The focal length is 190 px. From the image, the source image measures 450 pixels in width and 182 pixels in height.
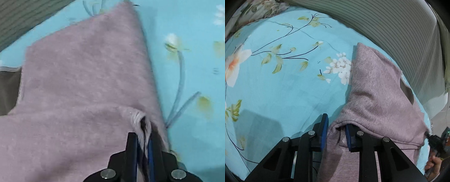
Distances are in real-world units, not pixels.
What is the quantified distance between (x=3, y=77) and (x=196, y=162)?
0.285 metres

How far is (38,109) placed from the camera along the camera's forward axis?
0.618ft

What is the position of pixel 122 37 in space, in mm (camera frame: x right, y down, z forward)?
(8, -47, 161)

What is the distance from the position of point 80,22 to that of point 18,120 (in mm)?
132

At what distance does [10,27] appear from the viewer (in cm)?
25.6

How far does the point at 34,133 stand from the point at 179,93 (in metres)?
0.143

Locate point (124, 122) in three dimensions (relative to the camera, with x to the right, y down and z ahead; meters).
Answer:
(0.008, 0.023, 0.132)

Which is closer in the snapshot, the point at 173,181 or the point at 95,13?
the point at 173,181

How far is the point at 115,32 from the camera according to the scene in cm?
16.6

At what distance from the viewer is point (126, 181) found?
0.245ft

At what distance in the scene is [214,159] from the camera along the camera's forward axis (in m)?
0.101

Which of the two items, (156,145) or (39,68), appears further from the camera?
(39,68)

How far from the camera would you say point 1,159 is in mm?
195

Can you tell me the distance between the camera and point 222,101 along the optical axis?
107 mm

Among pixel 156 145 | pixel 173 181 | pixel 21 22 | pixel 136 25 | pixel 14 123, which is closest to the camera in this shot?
pixel 173 181

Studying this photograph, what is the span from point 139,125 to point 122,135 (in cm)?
1.9

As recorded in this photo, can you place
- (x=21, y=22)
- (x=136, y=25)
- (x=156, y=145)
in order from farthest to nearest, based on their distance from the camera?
1. (x=21, y=22)
2. (x=136, y=25)
3. (x=156, y=145)

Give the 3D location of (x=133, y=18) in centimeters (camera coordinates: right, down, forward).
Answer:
(1.8, -6.7, 16.1)

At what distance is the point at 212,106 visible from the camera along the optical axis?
11.0 cm

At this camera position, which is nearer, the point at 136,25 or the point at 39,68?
the point at 136,25

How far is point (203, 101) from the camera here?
11.4cm

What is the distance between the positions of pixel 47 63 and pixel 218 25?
0.587 feet

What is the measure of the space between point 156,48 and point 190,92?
4.7cm
